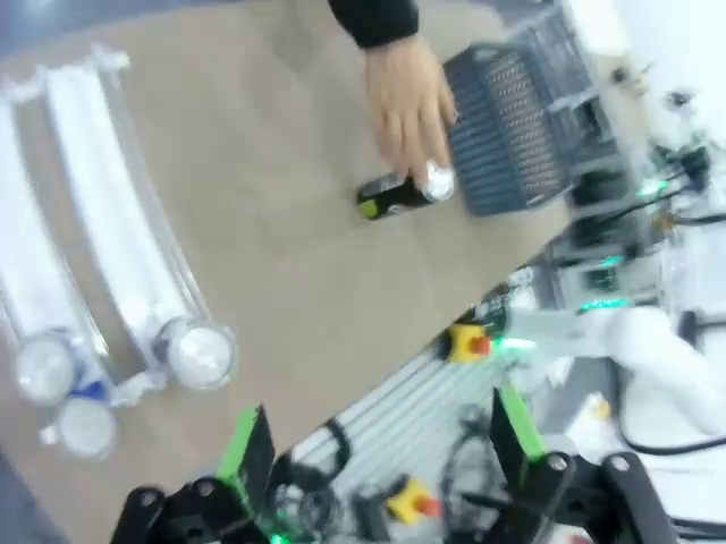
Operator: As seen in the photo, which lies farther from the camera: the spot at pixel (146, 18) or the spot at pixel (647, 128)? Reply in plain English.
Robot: The spot at pixel (647, 128) is farther.
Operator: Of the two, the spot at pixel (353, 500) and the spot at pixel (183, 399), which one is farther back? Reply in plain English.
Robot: The spot at pixel (353, 500), I'd say.
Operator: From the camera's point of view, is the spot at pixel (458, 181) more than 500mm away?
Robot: Yep.
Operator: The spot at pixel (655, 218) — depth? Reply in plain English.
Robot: That's 2132mm.
